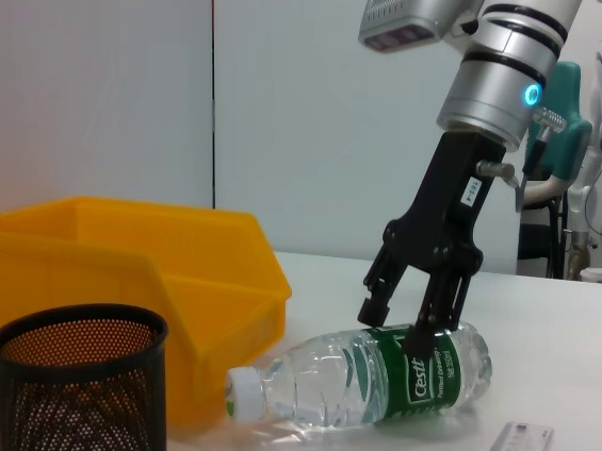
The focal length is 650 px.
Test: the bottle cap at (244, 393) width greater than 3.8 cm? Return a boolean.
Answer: False
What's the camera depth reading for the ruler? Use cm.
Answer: 42.0 cm or so.
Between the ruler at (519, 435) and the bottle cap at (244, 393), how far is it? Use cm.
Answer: Roughly 18.2 cm in a straight line.
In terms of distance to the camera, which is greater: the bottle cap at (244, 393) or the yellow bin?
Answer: The yellow bin is further.
